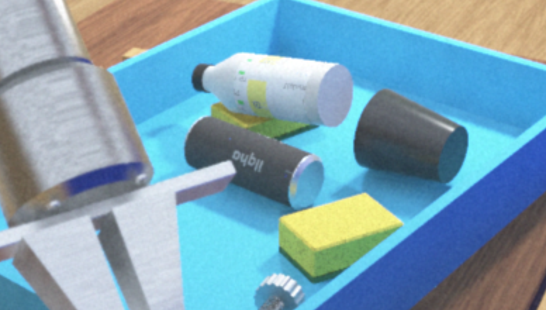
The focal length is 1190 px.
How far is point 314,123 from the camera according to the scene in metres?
1.128

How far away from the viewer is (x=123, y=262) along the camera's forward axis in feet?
1.423

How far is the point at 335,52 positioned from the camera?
1.364 metres

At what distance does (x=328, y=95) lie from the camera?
111.7 centimetres

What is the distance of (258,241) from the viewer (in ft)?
3.444

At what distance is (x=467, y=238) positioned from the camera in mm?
1026

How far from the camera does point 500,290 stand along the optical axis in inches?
39.27

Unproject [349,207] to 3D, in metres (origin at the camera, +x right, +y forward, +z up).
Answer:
(0.066, 1.036, -0.045)

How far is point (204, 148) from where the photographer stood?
1121 mm

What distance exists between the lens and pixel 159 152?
1190mm
